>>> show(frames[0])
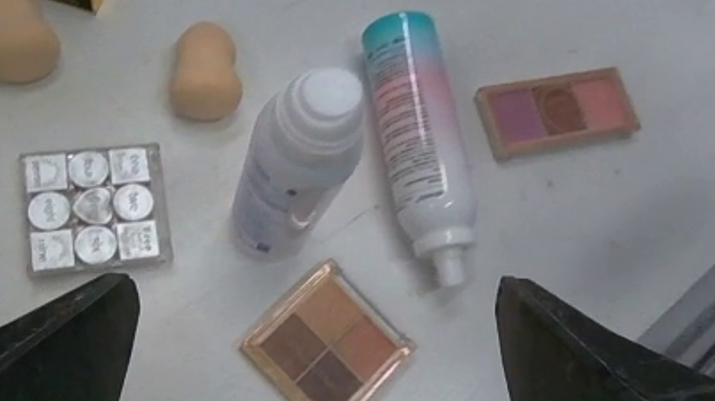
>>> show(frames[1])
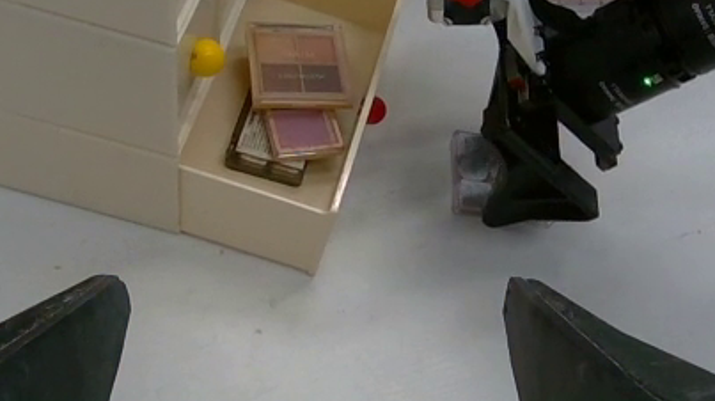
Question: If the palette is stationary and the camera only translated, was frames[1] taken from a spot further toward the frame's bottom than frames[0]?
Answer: yes

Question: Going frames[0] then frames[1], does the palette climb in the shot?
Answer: yes

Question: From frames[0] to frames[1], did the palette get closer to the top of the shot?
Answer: yes

